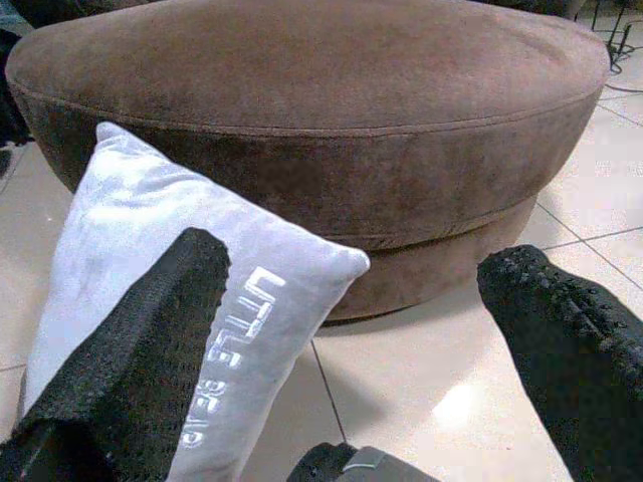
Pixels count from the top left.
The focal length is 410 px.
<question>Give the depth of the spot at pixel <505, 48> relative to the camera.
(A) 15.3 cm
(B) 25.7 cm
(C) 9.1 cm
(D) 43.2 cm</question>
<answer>(D) 43.2 cm</answer>
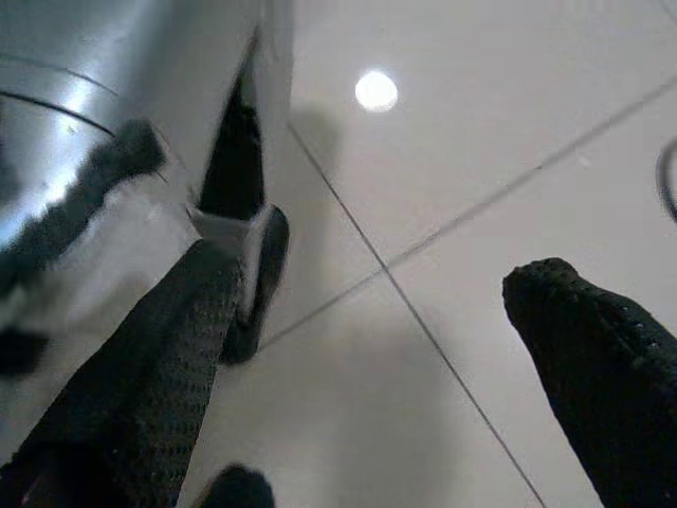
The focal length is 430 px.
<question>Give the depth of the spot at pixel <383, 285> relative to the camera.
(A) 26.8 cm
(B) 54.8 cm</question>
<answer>(B) 54.8 cm</answer>
